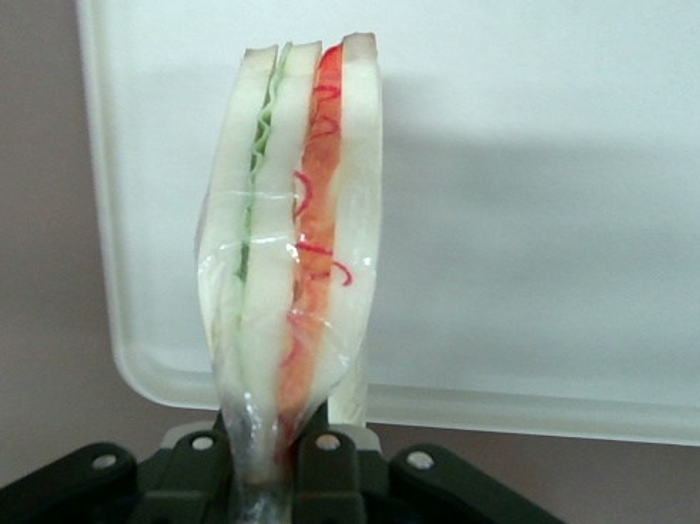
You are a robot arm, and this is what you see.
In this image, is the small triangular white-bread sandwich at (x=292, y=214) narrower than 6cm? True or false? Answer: true
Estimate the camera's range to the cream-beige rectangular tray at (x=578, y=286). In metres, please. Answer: 0.291m
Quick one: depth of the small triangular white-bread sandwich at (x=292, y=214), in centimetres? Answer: 14.0cm
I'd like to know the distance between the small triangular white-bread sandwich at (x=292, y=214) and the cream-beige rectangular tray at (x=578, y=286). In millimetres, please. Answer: 210mm
